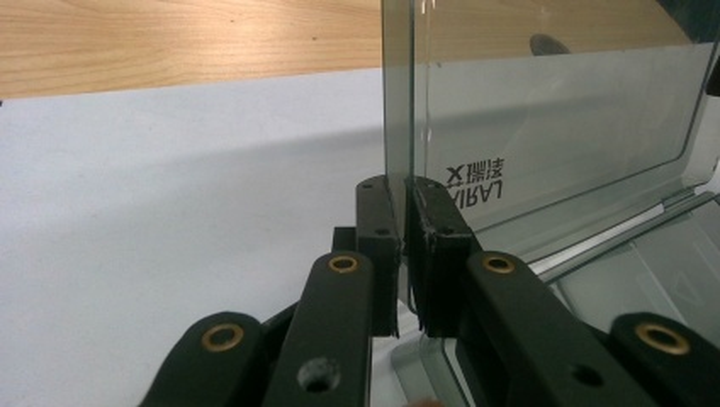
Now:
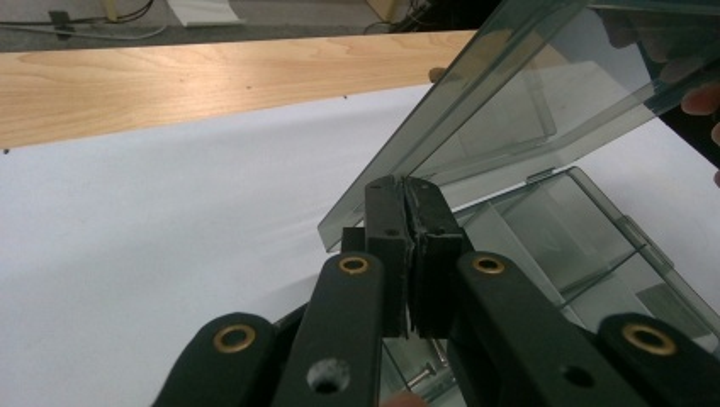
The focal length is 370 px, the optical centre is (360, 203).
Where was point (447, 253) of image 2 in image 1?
on the gripper
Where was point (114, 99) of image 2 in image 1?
[147, 38]
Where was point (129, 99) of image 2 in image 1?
[166, 40]
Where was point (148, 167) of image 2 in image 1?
[186, 142]
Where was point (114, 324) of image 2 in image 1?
[130, 377]
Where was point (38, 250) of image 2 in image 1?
[31, 256]
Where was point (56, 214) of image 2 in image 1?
[60, 203]
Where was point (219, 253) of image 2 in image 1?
[275, 277]
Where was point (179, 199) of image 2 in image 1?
[224, 192]
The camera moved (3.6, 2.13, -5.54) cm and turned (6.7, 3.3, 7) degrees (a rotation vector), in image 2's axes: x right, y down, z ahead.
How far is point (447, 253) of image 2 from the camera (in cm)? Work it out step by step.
In image 1: it moves with the camera, so can't triangulate
Depth: about 7.8 cm
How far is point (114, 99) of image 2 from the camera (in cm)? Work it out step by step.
In image 1: (147, 38)
Lens distortion: small
Corrected for the turn = (147, 38) rotated by (-6.7, -3.3, -7) degrees = (111, 110)
Disparity in y = 110 - 99 = 11 px
Pixels from centre = 110 - 203 = -93 px
Depth = (focal length * move down - pixels from centre * move ahead) / disparity = (370 * 2.13 - (-93) * (-5.54)) / 11 = (788.1 - 515.22) / 11 = 272.88 / 11 = 24.8 cm
